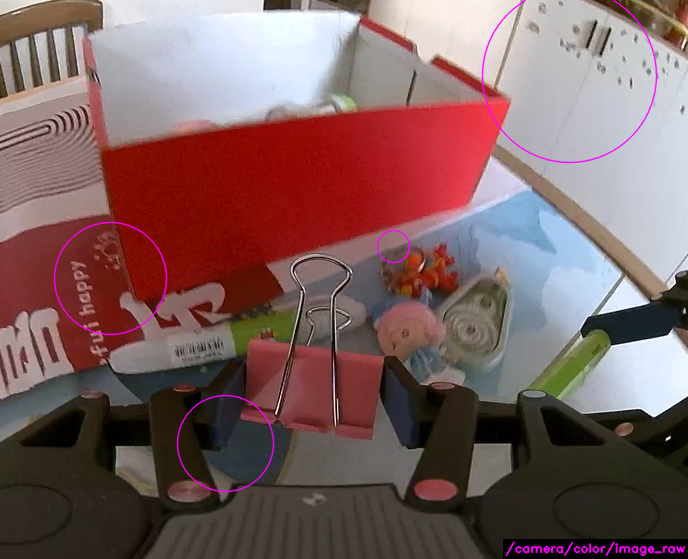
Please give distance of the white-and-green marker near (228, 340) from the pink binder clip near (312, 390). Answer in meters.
0.084 metres
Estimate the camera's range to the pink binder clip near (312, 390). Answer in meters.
0.138 metres
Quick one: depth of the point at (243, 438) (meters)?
0.188 metres
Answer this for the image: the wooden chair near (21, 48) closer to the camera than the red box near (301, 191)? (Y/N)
N
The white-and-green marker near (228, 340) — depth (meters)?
0.206 metres
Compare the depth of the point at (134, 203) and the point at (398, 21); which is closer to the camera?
the point at (134, 203)
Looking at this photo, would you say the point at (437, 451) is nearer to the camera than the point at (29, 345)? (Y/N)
Y
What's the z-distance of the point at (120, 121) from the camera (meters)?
0.321 metres
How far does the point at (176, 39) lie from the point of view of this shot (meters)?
0.301 metres
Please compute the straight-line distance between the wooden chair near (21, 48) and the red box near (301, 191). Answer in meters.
1.079 metres
